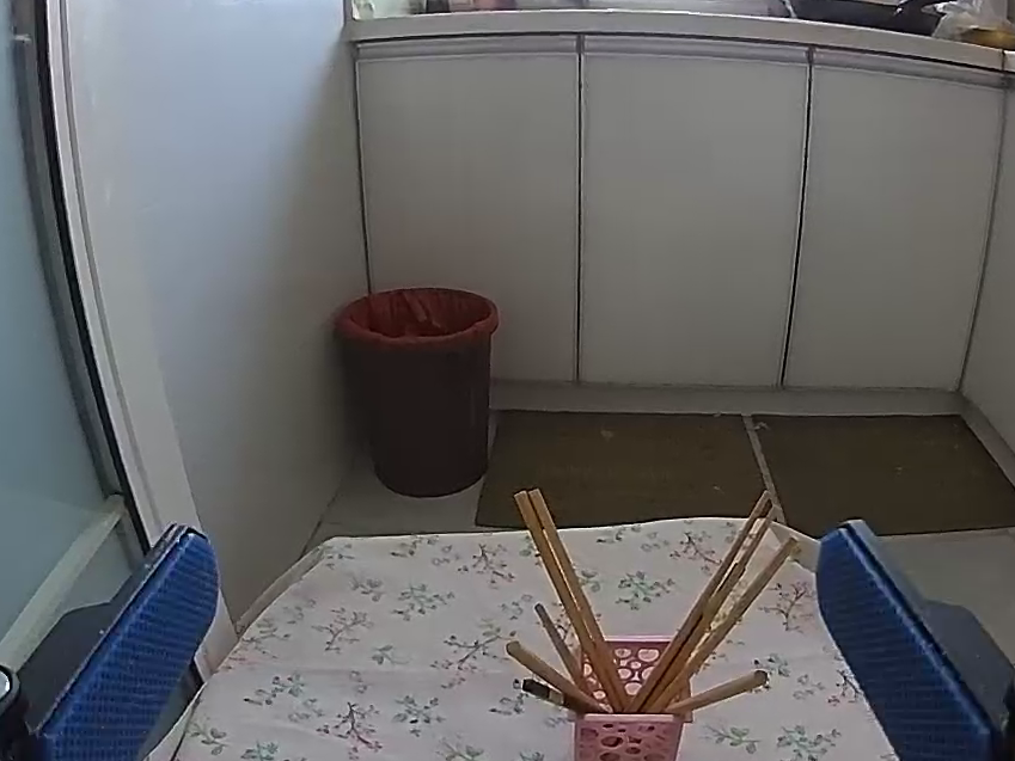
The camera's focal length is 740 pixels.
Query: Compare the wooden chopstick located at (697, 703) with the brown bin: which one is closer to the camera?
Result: the wooden chopstick
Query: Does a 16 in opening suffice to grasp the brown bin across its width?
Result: yes
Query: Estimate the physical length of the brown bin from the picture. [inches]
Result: around 14.4 in
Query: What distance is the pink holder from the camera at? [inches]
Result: around 16.5 in
